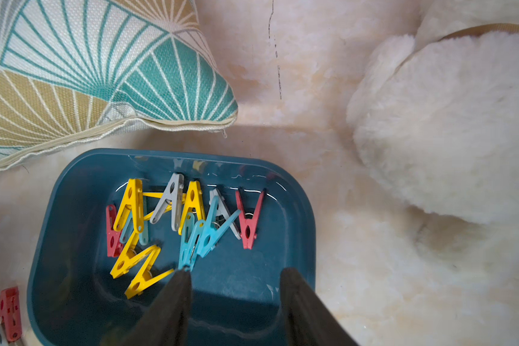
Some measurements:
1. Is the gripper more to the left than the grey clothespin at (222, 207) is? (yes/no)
No.
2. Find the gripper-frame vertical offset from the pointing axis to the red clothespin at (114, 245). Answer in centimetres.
8.7 centimeters down.
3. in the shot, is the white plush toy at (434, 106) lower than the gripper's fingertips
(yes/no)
No.
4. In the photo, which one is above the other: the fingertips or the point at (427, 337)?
The fingertips.
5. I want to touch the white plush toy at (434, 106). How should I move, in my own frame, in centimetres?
11.8 centimeters to the right, then 6.6 centimeters up, then 6.1 centimeters forward.
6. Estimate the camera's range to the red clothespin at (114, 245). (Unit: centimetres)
23.2 centimeters.
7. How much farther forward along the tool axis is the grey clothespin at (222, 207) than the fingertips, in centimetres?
11.4 centimeters.
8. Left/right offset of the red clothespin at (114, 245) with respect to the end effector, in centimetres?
13.8 centimeters to the left.
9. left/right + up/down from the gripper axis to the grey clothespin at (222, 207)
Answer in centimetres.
1.3 centimeters to the left, then 4.1 centimeters down.
